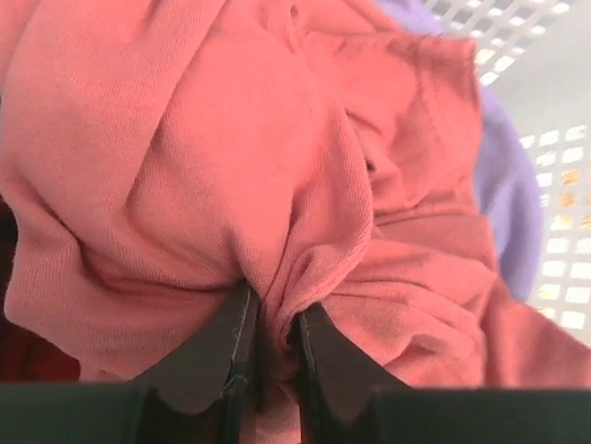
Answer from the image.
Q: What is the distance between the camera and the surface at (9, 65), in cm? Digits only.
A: 13.8
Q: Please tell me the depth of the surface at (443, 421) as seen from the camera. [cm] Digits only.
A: 3.2
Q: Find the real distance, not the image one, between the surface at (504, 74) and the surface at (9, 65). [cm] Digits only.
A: 21.4
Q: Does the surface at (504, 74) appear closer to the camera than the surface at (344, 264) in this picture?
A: No
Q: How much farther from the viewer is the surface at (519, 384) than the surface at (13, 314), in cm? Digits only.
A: 6.8
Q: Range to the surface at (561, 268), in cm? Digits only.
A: 21.9
